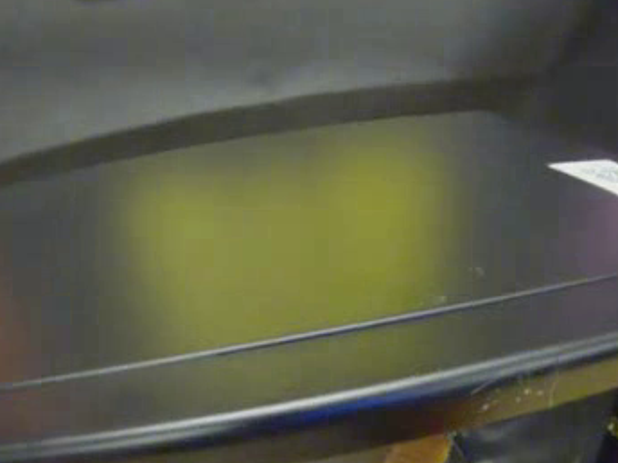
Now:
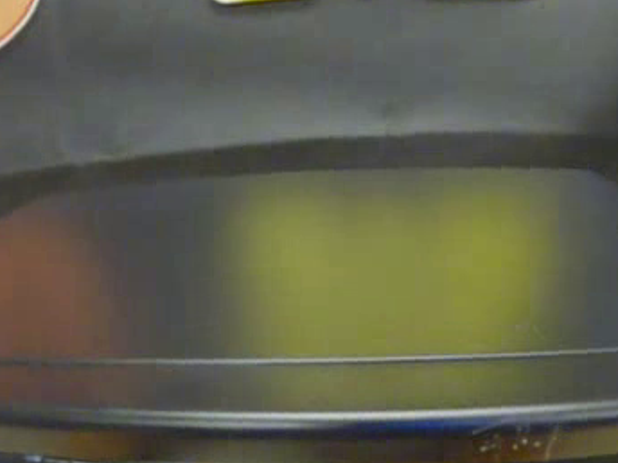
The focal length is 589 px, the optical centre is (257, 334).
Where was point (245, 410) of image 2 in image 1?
[249, 403]
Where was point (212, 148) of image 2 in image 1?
[83, 138]
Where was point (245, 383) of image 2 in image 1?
[235, 373]
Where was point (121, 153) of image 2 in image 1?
out of view
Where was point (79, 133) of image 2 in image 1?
out of view
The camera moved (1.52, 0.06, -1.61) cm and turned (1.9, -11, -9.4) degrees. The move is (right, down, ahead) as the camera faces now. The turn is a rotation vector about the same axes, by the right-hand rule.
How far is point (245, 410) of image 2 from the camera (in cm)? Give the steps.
Same point in image 1: (249, 403)
Lens distortion: too large to triangulate
Depth by eye ≈ 10.1 cm
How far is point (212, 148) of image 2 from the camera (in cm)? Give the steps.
Same point in image 1: (83, 138)
Lens distortion: too large to triangulate
Depth by eye ≈ 51.8 cm
